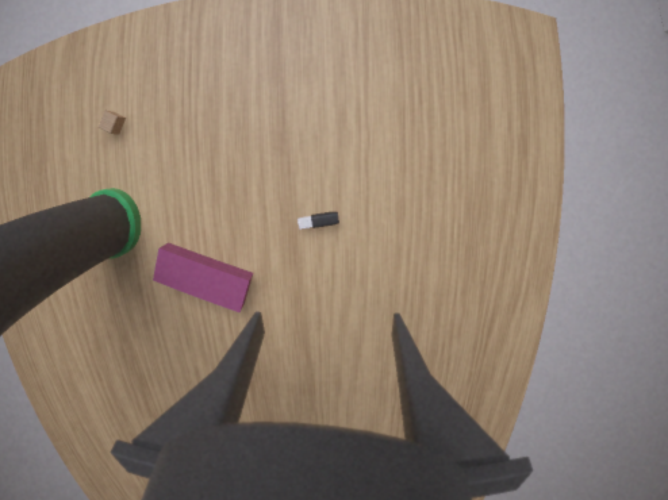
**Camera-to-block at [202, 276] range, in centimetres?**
37.9 cm

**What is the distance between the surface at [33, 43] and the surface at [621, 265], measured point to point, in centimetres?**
284.8 cm

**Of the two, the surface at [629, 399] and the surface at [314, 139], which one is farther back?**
the surface at [629, 399]

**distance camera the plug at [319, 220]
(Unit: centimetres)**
38.2 cm

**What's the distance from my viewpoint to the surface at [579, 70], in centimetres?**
100.5 cm

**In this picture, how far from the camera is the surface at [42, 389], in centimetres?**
45.6 cm

